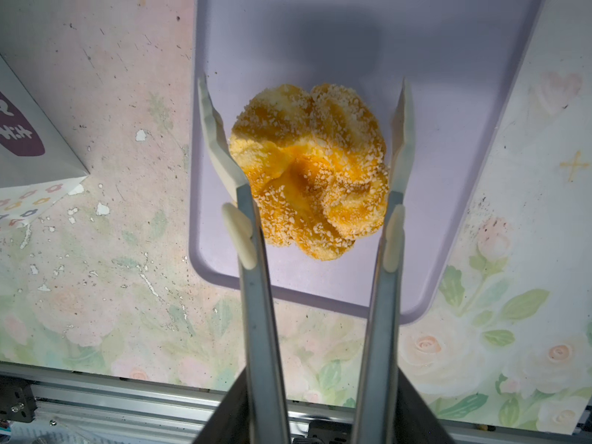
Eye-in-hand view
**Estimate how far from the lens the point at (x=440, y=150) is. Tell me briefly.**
The point at (x=440, y=150) sits 22.7 centimeters from the camera.

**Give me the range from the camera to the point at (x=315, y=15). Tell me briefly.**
The depth of the point at (x=315, y=15) is 21.8 centimeters.

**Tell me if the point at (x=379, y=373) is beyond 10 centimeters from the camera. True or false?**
False.

